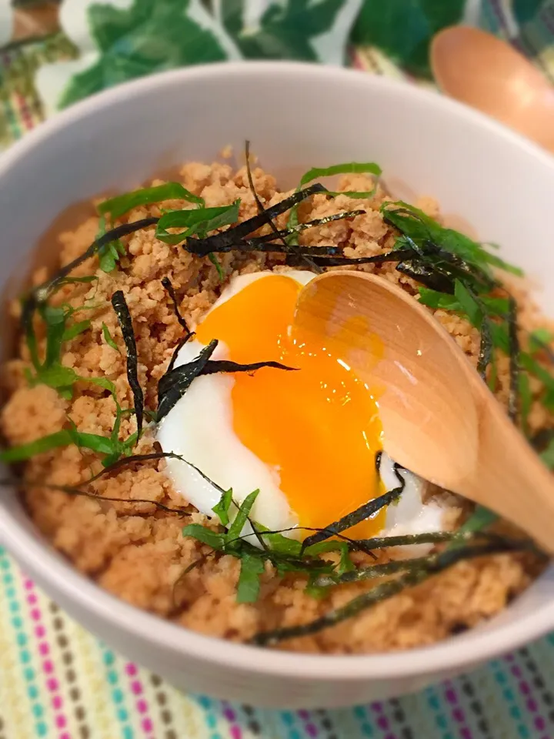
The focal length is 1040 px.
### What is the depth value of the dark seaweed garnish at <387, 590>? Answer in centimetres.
18.7 centimeters

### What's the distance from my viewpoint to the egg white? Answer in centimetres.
21.5 centimeters

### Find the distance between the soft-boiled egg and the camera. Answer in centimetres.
21.5 centimeters

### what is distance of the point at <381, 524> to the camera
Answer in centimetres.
21.2 centimeters

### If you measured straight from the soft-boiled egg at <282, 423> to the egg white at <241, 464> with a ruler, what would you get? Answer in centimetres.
1.2 centimeters

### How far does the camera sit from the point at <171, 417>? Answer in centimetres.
22.2 centimeters

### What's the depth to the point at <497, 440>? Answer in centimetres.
19.3 centimeters

